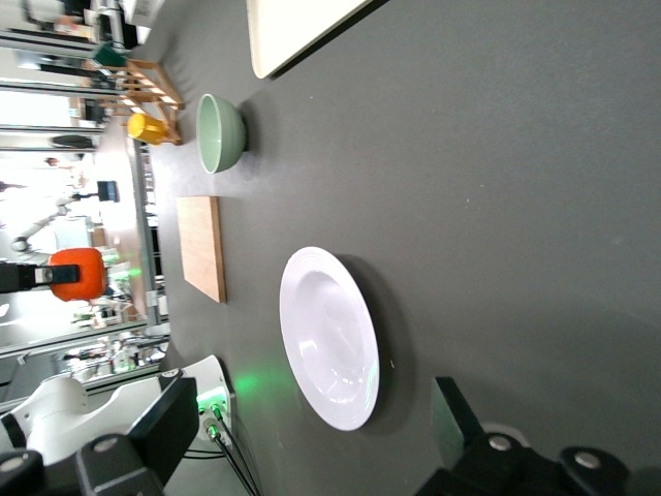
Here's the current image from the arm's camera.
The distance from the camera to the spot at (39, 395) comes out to 816 millimeters.
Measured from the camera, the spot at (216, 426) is 920 millimeters away.
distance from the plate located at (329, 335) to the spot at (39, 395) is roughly 701 millimeters
